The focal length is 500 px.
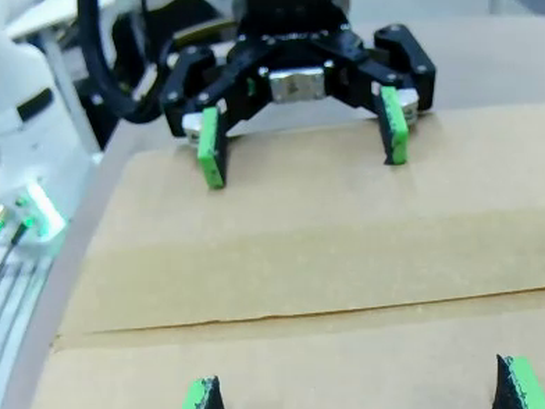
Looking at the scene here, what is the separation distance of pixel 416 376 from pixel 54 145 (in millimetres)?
580

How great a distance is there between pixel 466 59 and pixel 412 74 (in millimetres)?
353

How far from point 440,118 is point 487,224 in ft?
0.294

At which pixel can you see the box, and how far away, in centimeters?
(517, 198), 20.9 centimeters

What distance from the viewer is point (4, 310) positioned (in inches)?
22.96

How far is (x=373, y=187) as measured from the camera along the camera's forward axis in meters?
0.233

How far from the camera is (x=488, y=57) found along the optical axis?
0.560 meters

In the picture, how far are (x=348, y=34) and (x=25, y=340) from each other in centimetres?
31.5

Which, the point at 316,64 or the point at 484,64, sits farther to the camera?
the point at 484,64

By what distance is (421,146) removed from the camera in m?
0.252

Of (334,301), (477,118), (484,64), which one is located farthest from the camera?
(484,64)

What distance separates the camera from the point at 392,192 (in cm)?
22.7

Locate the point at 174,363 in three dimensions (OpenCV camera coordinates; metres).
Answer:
(-0.036, 0.056, 0.175)

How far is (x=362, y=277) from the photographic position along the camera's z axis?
19.1 centimetres

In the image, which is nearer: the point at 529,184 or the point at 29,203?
the point at 529,184

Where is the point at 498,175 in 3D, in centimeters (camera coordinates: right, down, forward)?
(10.5, -1.5, 22.2)

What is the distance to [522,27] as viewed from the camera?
0.625 metres

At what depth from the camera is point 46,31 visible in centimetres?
165.9
